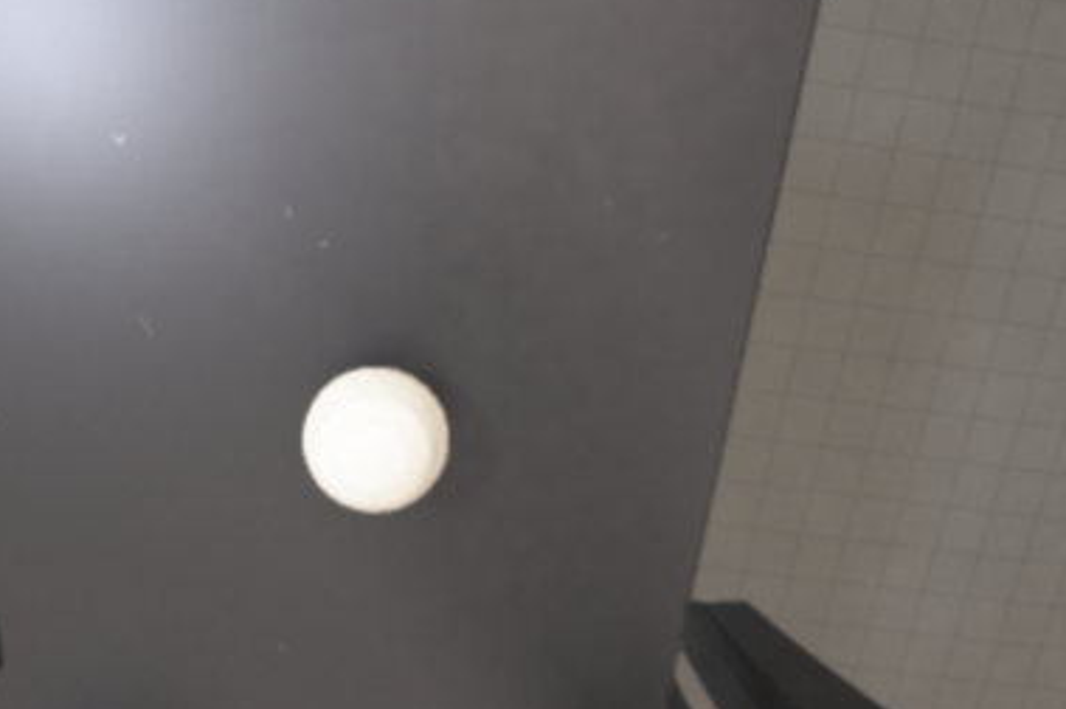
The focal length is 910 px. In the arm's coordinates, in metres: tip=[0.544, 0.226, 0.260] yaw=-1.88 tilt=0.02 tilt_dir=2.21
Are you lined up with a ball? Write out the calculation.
Ball: at (375, 440)
Going straight down, the gripper lands at: (392, 330)
Offset right in the picture: about -0.006 m
Offset up in the picture: about -0.031 m
Picture right, in the arm's axes = (cos(yaw), sin(yaw)) = (cos(-1.88), sin(-1.88)) = (-0.304, -0.953)
Picture up, in the arm's axes = (-sin(yaw), cos(yaw)) = (0.953, -0.304)
Move = offset right * picture right + offset up * picture up = -0.006 * (-0.304, -0.953) + (-0.031) * (0.953, -0.304) = (-0.028, 0.015) m
New position = tip + move = (0.544, 0.226) + (-0.028, 0.015) = (0.516, 0.241) m
Length of the move = sqrt((-0.028)^2 + 0.015^2) = 0.032 m
Lined up (within 0.02 m)? 0.032 >= 0.02, so no
